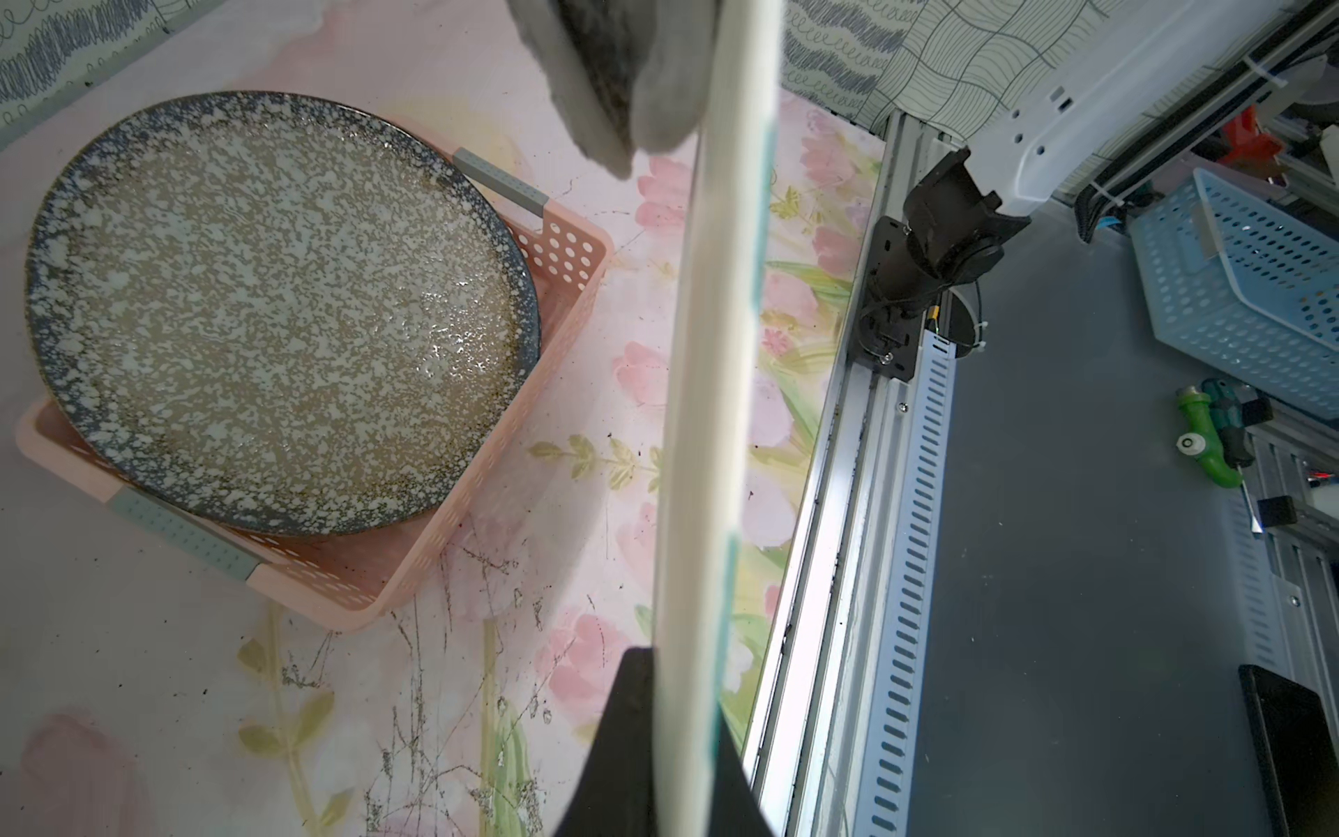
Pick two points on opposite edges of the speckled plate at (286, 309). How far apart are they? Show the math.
Actual size ≈ 26.4 cm
Edges: (149, 491), (393, 125)
Apparent size = √((393 - 149)² + (491 - 125)²) = 440 px
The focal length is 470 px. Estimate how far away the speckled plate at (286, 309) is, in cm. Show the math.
Depth = focal length · actual size / apparent size = 470 · 26.4 / 440 = 28.2 cm
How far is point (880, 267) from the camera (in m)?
0.498
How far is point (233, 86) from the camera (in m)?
0.443
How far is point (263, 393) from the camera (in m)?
0.294
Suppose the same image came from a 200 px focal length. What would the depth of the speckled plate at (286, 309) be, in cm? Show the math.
Depth = focal length · actual size / apparent size = 200 · 26.4 / 440 = 12.0 cm
